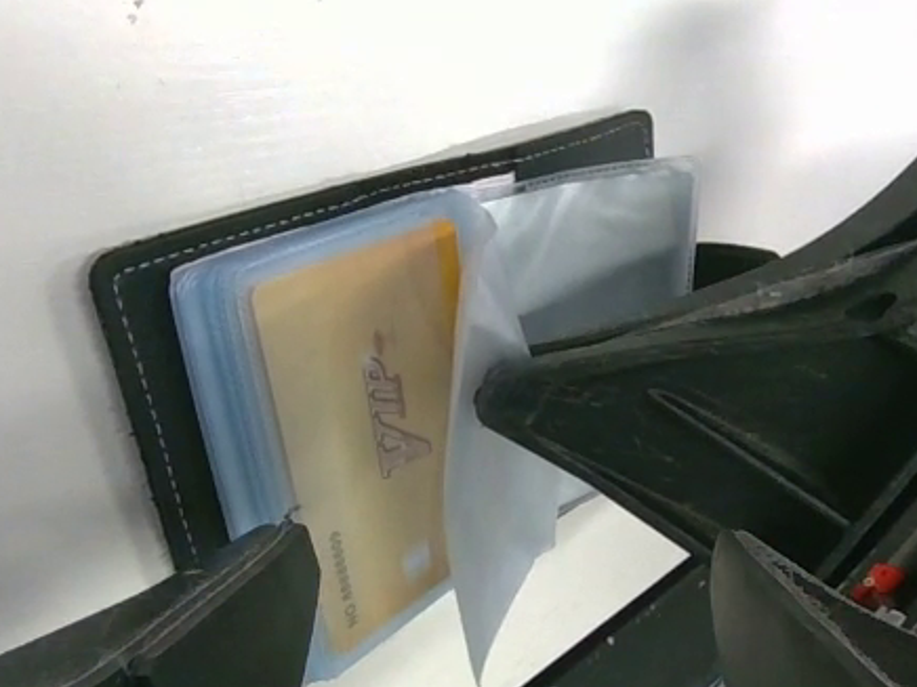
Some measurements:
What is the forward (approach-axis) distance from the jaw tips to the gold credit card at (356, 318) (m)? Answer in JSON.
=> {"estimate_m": 0.054}
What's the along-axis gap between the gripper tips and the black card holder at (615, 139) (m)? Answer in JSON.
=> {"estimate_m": 0.135}
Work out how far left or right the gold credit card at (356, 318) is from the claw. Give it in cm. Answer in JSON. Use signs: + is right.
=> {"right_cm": -3.3}
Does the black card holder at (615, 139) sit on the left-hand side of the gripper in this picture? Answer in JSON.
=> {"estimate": false}
